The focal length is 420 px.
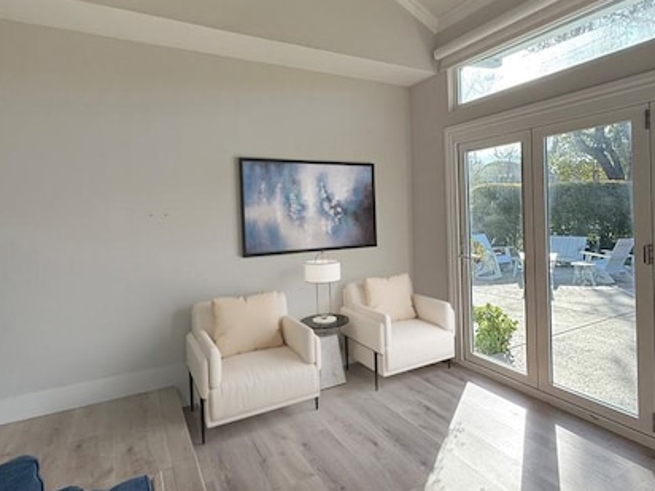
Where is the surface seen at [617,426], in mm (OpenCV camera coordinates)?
(1921, 1188, 2592)

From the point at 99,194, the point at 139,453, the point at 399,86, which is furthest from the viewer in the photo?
the point at 399,86

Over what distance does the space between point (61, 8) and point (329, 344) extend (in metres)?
3.03

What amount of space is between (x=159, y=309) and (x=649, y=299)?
11.5 ft

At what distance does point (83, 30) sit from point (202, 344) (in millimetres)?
2389

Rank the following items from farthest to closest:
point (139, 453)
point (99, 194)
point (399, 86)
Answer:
point (399, 86) → point (99, 194) → point (139, 453)

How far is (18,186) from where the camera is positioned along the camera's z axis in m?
3.13

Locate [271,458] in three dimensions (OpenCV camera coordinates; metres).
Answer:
(-0.31, 1.29, 2.73)

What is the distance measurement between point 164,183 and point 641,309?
353 centimetres

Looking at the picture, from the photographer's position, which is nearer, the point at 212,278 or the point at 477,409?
the point at 477,409

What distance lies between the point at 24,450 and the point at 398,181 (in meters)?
3.53

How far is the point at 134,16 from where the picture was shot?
285 centimetres

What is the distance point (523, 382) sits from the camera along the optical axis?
3295 millimetres

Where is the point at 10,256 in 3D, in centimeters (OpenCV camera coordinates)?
(-208, 5, 315)

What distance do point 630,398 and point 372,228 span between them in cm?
256

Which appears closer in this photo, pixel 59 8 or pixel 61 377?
pixel 59 8

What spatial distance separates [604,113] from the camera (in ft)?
8.14

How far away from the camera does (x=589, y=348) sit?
2.80 metres

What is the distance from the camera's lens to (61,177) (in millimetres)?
3213

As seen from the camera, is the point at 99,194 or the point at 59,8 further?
the point at 99,194

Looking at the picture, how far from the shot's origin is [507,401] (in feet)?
10.4

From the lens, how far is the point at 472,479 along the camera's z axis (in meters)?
2.33

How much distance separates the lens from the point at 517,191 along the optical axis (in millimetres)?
3242
